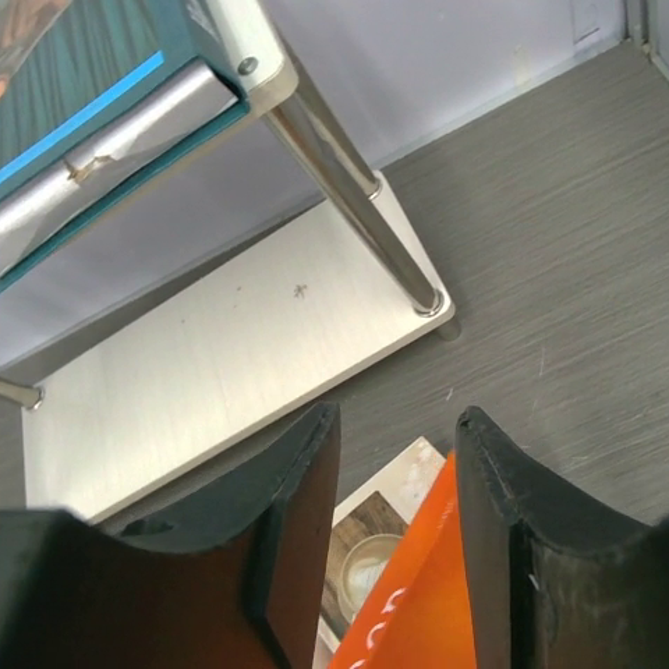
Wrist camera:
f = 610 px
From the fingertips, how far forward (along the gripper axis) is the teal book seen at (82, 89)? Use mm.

192

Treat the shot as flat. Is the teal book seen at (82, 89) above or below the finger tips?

above

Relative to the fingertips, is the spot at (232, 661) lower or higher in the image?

lower

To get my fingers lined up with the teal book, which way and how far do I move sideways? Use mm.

left 150

